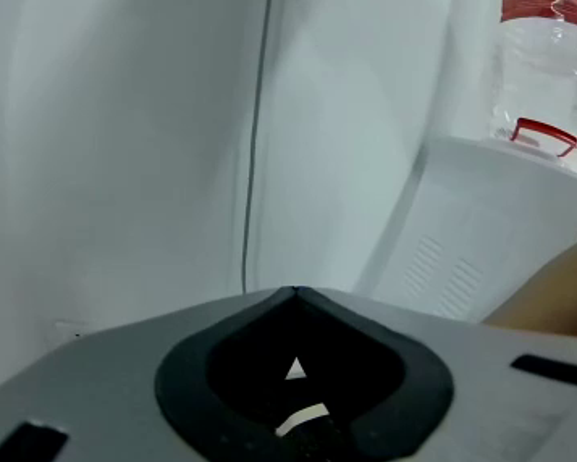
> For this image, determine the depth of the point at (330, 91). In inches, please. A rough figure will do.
11 inches
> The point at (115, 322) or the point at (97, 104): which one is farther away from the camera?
the point at (115, 322)
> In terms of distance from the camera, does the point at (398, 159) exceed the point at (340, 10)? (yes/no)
yes
